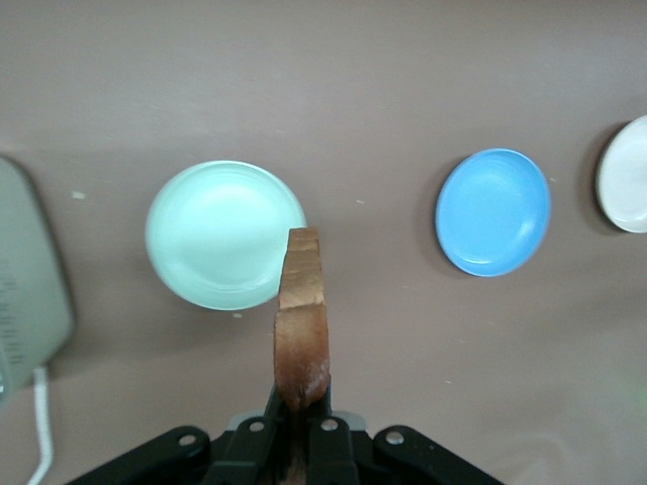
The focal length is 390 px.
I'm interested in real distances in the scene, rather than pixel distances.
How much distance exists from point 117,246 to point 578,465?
954mm

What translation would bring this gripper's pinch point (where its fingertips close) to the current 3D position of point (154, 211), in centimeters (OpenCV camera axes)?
(-20.6, -10.6, 32.5)

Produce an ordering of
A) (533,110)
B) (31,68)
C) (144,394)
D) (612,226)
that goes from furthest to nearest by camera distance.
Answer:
(612,226)
(533,110)
(144,394)
(31,68)

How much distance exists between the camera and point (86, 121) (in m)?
0.469

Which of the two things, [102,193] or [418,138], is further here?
[418,138]

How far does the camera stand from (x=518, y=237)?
0.643 meters

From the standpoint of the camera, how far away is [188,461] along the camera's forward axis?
10.4 cm

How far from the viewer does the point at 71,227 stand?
487mm

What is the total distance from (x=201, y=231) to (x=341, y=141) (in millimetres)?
228

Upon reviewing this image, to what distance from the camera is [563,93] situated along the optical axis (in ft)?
2.035

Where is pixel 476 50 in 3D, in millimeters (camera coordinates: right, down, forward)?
(220, -290, 572)

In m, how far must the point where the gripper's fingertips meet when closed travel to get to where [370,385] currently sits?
0.511

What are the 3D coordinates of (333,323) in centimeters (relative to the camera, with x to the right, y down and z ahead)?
(0.9, 11.8, 60.3)

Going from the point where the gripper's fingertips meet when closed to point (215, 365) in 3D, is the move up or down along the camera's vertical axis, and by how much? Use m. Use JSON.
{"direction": "down", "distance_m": 0.111}

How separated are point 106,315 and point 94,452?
0.205 meters

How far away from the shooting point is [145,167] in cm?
49.5

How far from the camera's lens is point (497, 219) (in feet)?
2.065

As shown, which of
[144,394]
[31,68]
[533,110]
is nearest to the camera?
[31,68]

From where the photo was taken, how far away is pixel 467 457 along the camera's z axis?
72.2 cm

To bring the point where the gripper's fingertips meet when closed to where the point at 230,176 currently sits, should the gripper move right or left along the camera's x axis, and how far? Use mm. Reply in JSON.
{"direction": "left", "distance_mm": 115}

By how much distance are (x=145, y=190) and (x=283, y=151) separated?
0.613ft

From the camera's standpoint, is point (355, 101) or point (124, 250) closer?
point (124, 250)

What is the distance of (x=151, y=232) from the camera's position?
0.492 meters

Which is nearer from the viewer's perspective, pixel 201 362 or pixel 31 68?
pixel 31 68

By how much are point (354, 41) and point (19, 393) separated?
0.645 metres

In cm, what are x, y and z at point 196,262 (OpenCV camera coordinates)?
(-17.6, 2.1, 52.6)

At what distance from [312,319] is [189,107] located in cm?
44.1
